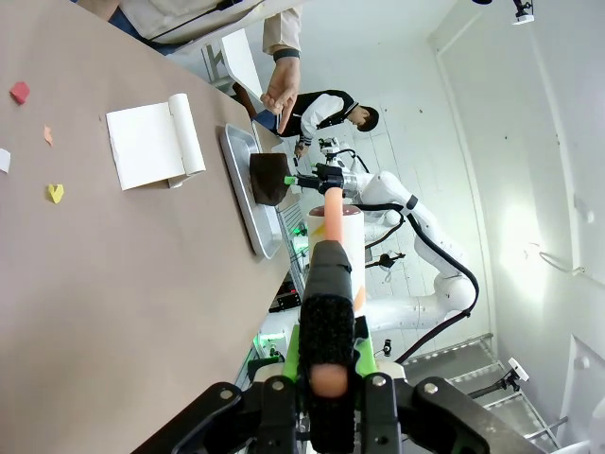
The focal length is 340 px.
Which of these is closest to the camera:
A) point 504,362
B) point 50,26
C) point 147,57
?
point 50,26

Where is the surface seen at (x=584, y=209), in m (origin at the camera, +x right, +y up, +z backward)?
(1.988, 0.160, -1.828)

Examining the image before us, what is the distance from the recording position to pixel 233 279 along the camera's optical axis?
0.666 meters

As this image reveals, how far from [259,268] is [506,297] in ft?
11.858

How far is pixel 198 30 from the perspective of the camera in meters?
0.623

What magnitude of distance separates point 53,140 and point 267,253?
67.2cm

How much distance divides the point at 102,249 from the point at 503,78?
3.117 m

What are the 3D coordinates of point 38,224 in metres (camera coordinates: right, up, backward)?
(-0.230, 0.007, -0.235)

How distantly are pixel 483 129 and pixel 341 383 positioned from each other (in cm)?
362.9

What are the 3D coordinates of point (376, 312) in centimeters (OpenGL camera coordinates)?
(22.8, -24.7, -101.9)

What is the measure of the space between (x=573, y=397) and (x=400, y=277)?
7.844ft

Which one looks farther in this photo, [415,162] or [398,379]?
[415,162]

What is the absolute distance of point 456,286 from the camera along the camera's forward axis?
97.8 centimetres

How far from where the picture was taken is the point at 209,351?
487mm

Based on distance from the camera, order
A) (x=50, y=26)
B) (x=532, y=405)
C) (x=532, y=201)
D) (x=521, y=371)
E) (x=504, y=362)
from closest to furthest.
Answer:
(x=50, y=26), (x=521, y=371), (x=532, y=201), (x=532, y=405), (x=504, y=362)

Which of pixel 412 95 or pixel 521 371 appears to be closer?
pixel 521 371

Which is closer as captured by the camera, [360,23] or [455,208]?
[360,23]

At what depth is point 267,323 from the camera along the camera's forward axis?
3.650ft

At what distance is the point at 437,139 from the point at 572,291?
7.426ft

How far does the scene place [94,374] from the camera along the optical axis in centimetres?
25.5

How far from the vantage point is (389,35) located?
3.257 m

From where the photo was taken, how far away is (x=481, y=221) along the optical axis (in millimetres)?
3682

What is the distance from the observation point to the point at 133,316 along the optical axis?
34.0 centimetres
